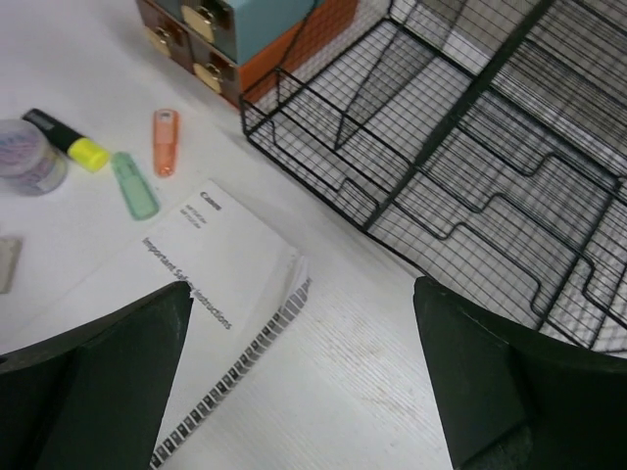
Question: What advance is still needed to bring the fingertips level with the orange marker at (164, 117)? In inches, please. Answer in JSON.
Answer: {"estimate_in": 12.1}

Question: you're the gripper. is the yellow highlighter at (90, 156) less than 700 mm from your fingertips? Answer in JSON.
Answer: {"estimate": true}

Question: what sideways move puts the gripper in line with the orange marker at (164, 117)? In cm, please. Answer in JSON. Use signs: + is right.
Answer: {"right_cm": -16.7}

